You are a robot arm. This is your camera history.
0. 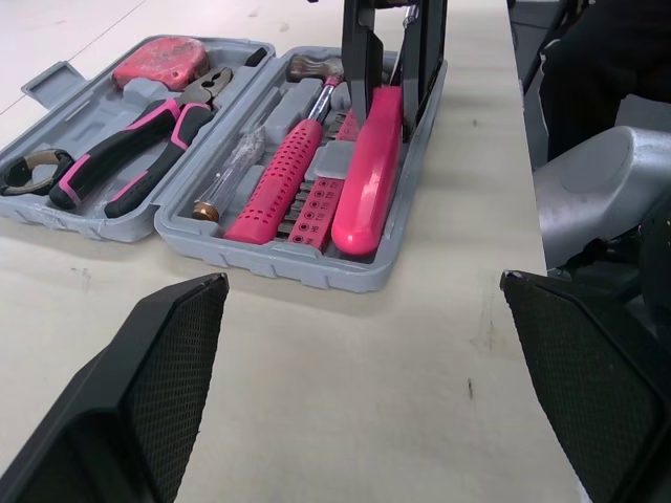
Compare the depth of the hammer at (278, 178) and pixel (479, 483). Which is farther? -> hammer at (278, 178)
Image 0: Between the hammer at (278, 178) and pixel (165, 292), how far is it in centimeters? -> 14.0
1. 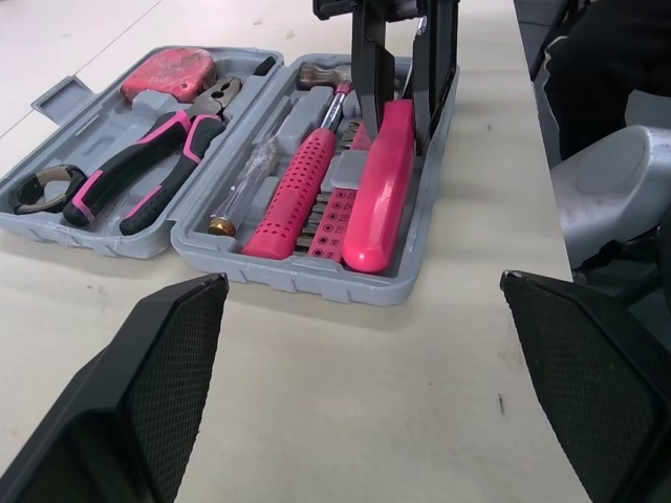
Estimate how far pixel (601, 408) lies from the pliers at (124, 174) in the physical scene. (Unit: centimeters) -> 24.0
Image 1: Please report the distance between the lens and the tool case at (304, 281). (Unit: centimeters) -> 17.4
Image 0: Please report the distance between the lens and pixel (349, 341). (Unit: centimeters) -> 17.3
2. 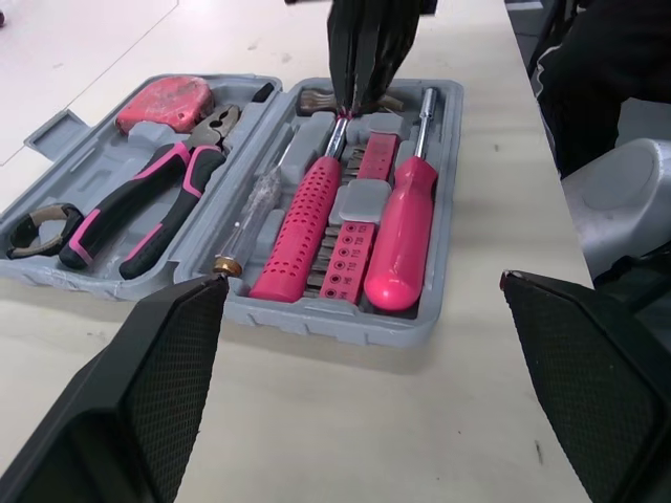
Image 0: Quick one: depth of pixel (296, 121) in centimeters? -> 24.9
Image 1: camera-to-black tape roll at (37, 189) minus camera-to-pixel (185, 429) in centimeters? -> 16.4
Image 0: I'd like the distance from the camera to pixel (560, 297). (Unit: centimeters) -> 7.8
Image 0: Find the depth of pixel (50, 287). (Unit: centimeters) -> 21.1
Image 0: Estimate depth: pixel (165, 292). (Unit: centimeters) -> 8.1
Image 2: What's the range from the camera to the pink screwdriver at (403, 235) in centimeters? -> 17.8
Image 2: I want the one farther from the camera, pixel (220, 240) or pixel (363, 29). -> pixel (220, 240)
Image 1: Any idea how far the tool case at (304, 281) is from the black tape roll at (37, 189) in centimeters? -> 17.9
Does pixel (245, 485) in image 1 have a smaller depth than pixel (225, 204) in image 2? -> Yes.
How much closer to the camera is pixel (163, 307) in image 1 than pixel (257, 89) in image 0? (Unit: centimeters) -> 19.2
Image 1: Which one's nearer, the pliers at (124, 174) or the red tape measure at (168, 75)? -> pliers
